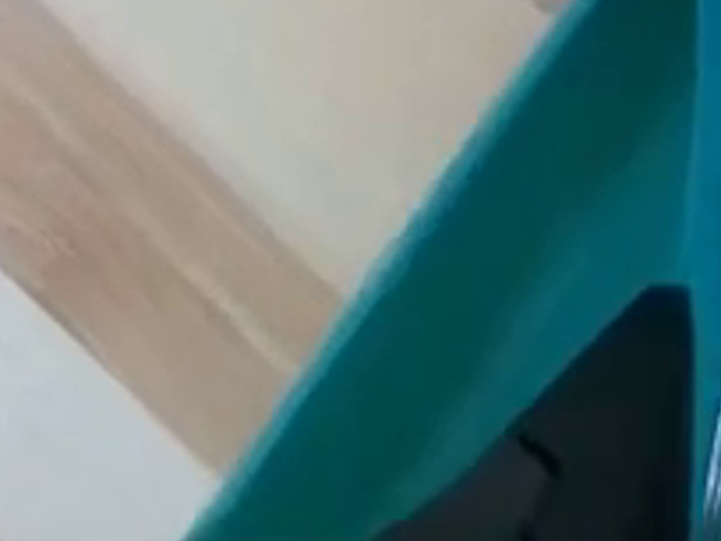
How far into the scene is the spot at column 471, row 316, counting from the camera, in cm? 16.1 cm
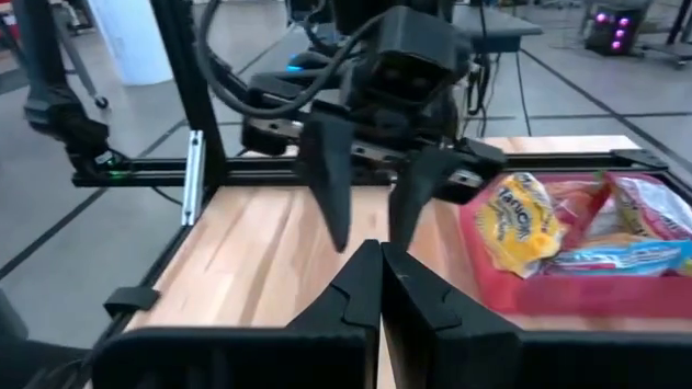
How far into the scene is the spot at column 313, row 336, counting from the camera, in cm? 3.5 cm
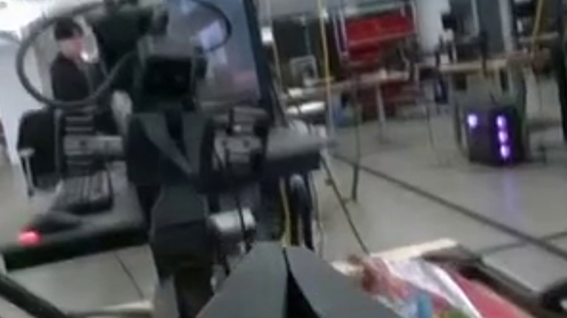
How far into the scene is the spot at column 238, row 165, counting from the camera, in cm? 55.8 cm
